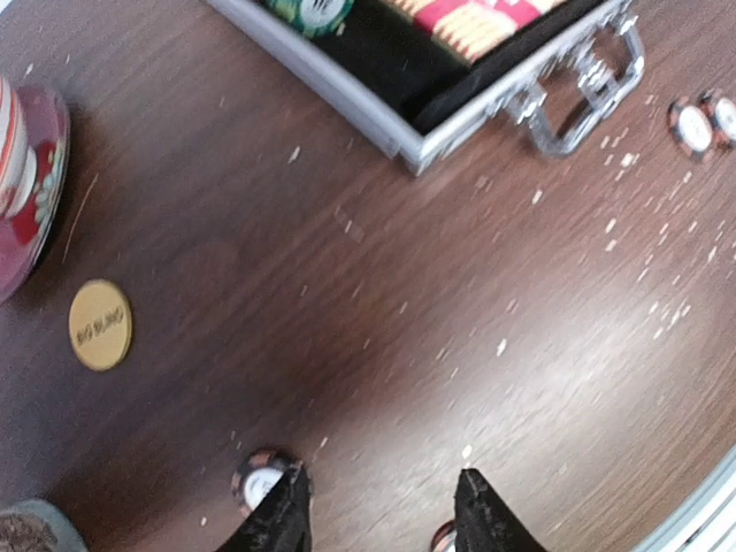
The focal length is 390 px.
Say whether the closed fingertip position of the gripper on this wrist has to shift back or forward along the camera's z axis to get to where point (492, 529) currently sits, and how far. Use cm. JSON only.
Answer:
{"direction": "back", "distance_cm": 3.0}

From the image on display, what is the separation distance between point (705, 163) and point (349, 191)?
0.211m

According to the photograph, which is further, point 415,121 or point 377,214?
point 377,214

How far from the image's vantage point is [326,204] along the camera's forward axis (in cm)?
17.4

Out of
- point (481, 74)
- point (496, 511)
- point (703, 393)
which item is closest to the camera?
point (496, 511)

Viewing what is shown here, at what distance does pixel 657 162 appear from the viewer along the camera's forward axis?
0.168m

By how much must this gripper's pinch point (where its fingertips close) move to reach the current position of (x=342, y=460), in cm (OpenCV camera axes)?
(-1.8, 2.7, 7.3)

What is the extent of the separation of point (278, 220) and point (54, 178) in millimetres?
154

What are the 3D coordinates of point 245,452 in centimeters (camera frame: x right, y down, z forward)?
(-6.4, 8.0, 16.9)

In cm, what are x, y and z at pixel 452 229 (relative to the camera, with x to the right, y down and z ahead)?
(3.4, -2.6, 17.0)

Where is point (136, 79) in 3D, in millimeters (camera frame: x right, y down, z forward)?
(-150, -129, 184)

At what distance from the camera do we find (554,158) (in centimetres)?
17.0

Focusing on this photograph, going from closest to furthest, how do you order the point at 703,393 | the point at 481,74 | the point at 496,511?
1. the point at 496,511
2. the point at 481,74
3. the point at 703,393

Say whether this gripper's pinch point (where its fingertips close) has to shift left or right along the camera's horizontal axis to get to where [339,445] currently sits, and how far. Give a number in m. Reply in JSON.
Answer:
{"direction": "left", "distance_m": 0.018}

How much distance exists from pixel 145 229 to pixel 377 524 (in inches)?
7.51

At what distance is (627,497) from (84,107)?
0.403 metres

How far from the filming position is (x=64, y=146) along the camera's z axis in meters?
0.166

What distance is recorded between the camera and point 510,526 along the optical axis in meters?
0.063

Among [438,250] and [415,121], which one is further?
[438,250]

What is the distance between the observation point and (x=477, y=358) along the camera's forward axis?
16.7 centimetres

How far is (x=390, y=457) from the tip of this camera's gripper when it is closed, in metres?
0.077

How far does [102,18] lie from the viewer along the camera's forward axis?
191 millimetres

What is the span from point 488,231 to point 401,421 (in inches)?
3.70

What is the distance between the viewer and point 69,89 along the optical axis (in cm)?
18.8

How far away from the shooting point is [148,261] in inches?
6.94

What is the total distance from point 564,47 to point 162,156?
21.0 cm
